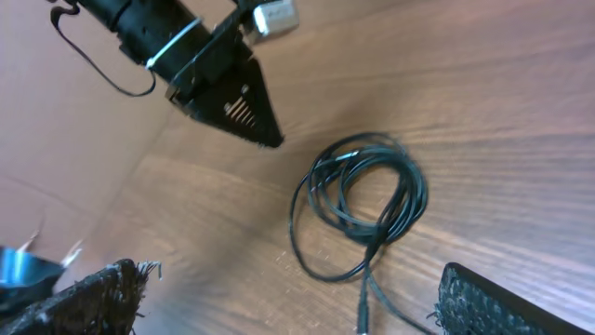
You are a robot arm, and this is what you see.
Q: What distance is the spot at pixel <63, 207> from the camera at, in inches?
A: 32 in
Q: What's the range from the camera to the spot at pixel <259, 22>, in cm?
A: 25 cm
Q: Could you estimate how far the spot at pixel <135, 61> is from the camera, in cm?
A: 24 cm
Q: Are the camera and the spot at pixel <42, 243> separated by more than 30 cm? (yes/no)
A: Yes
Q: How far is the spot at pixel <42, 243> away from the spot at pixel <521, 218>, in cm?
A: 101 cm
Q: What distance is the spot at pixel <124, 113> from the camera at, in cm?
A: 88 cm
